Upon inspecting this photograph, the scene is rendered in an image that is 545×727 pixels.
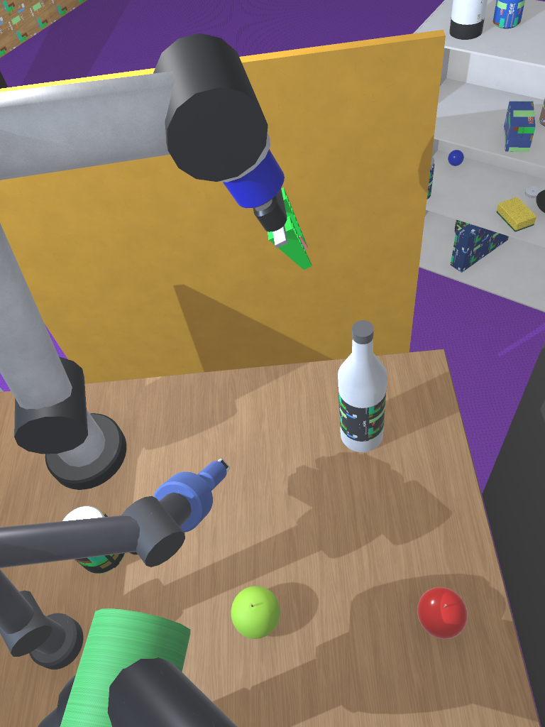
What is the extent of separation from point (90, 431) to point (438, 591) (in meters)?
0.612

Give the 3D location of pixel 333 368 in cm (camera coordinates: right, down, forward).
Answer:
(11.9, 0.9, 118.0)

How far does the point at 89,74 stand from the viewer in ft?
11.456

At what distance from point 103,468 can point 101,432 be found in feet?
0.223

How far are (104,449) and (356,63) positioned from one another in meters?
0.797

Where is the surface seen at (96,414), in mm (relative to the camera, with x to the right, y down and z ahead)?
(-331, 95, 1138)

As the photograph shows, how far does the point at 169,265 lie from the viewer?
54.33 inches

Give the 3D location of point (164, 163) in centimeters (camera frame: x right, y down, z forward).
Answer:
(-20.7, -38.3, 116.2)

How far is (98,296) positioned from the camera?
1.455 meters

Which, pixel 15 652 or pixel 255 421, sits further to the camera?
pixel 255 421

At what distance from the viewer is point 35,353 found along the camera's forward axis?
836 mm

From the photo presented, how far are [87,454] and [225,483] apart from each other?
0.805 ft

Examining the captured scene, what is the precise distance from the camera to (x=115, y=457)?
3.548 feet

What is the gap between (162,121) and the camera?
62.9 cm

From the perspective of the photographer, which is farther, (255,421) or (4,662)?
(255,421)

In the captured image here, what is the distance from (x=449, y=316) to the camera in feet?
7.155

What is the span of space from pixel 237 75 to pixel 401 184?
665 millimetres

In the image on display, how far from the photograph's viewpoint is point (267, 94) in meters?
1.057

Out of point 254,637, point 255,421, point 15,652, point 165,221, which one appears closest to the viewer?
point 15,652

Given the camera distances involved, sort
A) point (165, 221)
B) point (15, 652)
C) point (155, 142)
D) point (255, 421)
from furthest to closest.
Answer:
point (165, 221), point (255, 421), point (15, 652), point (155, 142)

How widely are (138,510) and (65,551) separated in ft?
0.302

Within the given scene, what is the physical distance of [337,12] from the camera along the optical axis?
11.753ft

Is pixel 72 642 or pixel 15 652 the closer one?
pixel 15 652
